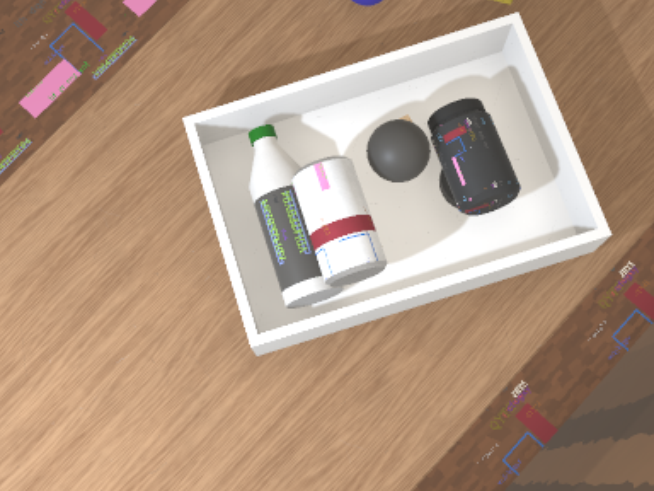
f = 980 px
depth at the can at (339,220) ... 97.6 cm
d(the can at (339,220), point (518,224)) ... 22.5 cm
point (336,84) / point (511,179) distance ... 21.5 cm
